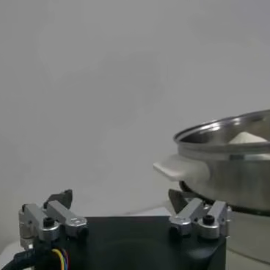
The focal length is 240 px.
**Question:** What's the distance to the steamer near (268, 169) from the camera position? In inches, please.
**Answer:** roughly 9.6 in

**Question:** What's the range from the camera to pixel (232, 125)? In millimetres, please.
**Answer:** roughly 486 mm

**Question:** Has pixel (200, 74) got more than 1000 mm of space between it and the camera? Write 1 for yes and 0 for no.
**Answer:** 0

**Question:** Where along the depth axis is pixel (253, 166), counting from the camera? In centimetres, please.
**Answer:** roughly 25.1 cm

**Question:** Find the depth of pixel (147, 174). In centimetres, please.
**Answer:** roughly 66.7 cm

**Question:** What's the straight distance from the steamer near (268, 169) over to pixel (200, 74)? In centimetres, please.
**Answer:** roughly 47.3 cm

